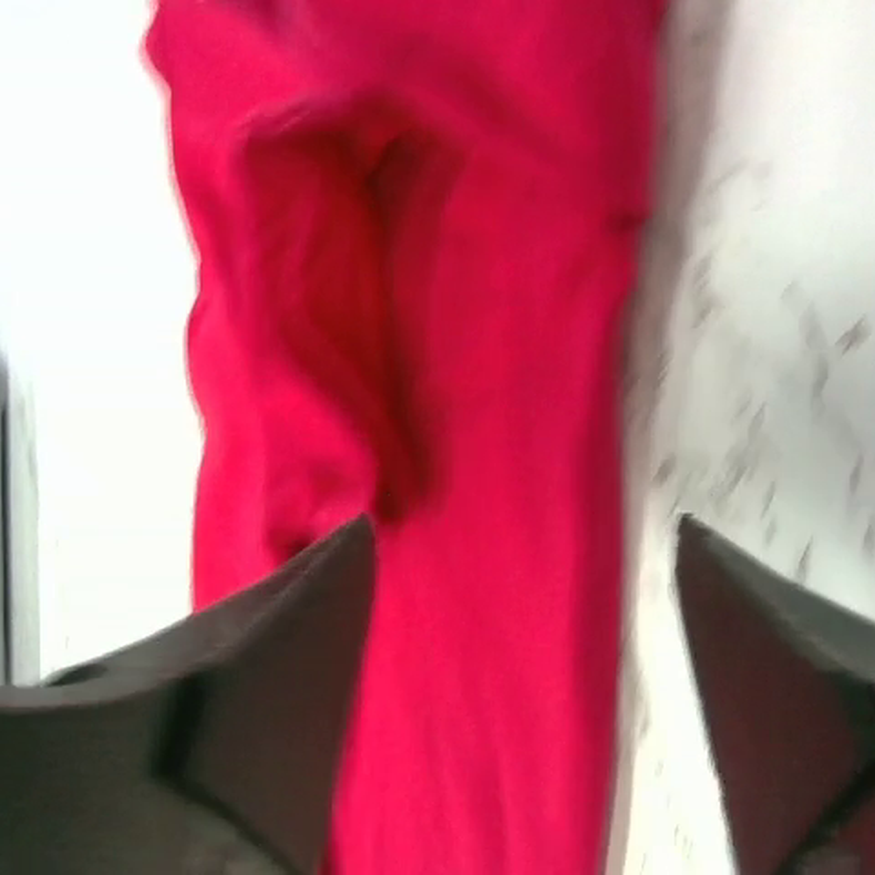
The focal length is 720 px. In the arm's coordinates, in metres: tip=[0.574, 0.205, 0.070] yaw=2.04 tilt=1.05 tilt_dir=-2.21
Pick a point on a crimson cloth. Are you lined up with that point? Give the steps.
Crimson cloth: at (412, 177)
Going straight down, the gripper lands at: (635, 521)
Offset right in the picture ≈ -0.057 m
Offset up in the picture ≈ 0.097 m
Picture right, in the arm's axes = (cos(yaw), sin(yaw)) = (cos(2.04), sin(2.04)) = (-0.452, 0.892)
Picture up, in the arm's axes = (-sin(yaw), cos(yaw)) = (-0.892, -0.452)
Move = offset right × picture right + offset up × picture up = -0.057 × (-0.452, 0.892) + 0.097 × (-0.892, -0.452) = (-0.061, -0.095) m
Target = tip + move = (0.574, 0.205) + (-0.061, -0.095) = (0.513, 0.110) m
Distance to move = √((-0.061)² + (-0.095)²) = 0.113 m
Lined up (within 0.02 m)? 0.113 ≥ 0.02, so no
